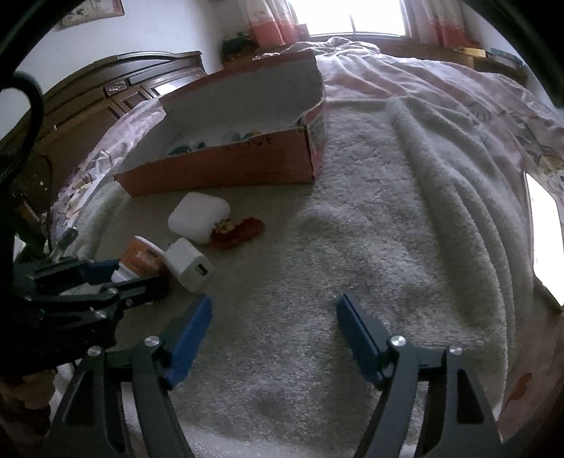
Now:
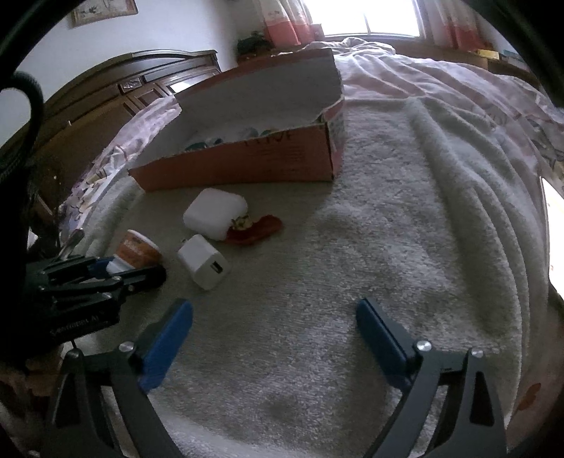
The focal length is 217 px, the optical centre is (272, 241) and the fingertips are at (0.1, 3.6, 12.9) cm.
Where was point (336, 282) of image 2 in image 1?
[317, 281]
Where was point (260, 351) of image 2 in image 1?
[246, 350]
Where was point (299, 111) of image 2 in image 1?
[280, 114]
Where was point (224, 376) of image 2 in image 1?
[212, 376]
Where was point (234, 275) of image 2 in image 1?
[219, 277]
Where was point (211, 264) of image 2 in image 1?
[196, 267]
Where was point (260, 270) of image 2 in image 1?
[243, 271]
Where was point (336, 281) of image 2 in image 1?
[317, 280]
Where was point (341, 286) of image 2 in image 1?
[322, 284]
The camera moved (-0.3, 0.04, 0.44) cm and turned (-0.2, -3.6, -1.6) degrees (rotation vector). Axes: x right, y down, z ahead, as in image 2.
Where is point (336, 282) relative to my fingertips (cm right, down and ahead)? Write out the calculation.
In image 1: (317, 281)
Lens distortion: small
Corrected for the turn = (317, 281) rotated by (0.2, 3.6, 1.6) degrees = (330, 282)
Disparity in x = 330 - 336 = -6 px, too small to triangulate
Depth by eye ≈ 12.4 cm
Right of the camera ≈ 3.8 cm
Down from the camera ≈ 2.5 cm
Offset = (right, down, depth) - fingertips = (3.8, 2.5, 12.4) - (0.1, 3.6, 12.9) = (3.7, -1.1, -0.5) cm
Would closing now pinch that exact spot? maybe
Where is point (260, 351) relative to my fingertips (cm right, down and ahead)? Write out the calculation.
In image 1: (246, 350)
Lens distortion: small
Corrected for the turn = (246, 350) rotated by (0.2, 3.6, 1.6) degrees = (257, 348)
Disparity in x = 257 - 260 = -3 px, too small to triangulate
Depth by eye ≈ 11.4 cm
Right of the camera ≈ -0.7 cm
Down from the camera ≈ 6.4 cm
Offset = (right, down, depth) - fingertips = (-0.7, 6.4, 11.4) - (0.1, 3.6, 12.9) = (-0.8, 2.8, -1.5) cm
Would closing now pinch that exact spot? no
